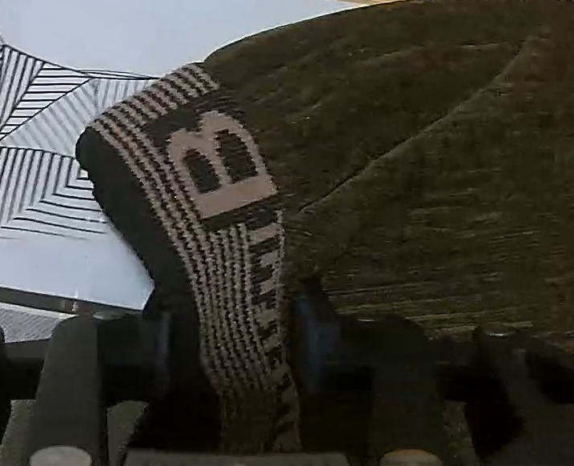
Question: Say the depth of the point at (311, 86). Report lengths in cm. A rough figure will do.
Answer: 18 cm

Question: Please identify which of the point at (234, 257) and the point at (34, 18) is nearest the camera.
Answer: the point at (234, 257)

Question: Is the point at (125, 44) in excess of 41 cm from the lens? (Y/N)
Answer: N

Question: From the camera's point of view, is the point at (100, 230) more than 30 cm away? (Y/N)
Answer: N

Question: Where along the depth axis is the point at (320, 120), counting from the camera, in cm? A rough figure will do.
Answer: 18 cm

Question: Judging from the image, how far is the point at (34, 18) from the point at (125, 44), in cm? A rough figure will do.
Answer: 4 cm

